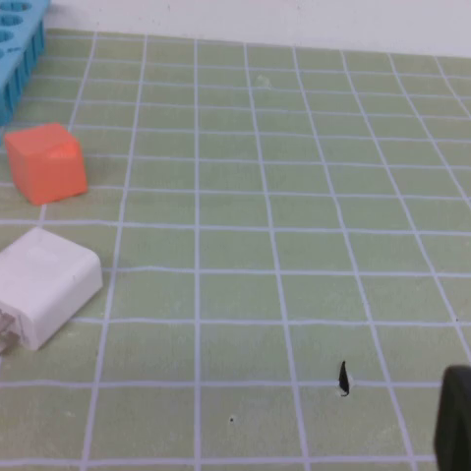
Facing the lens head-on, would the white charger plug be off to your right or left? right
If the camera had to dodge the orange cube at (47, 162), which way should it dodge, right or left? right
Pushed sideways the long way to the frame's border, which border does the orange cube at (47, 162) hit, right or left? right
